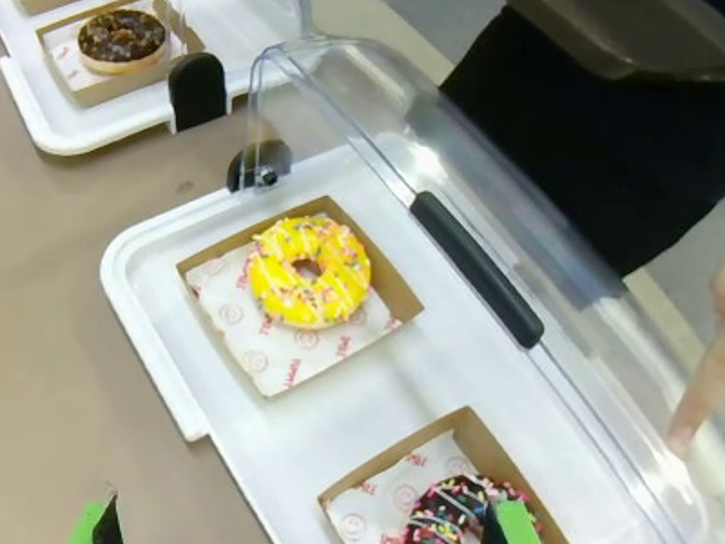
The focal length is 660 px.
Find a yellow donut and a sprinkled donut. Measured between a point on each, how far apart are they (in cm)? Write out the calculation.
Yellow donut: at (307, 301), depth ~ 48.5 cm
Sprinkled donut: at (452, 510), depth ~ 40.4 cm
Offset across the image ~ 16.5 cm
Depth offset = 48.5 - 40.4 = 8.1 cm
Distance = sqrt(offset across the image**2 + depth offset**2) = sqrt(16.5**2 + 8.1**2) = 18.4 cm
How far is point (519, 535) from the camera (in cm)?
12.4
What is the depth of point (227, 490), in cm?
44.4
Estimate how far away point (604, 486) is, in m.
0.460
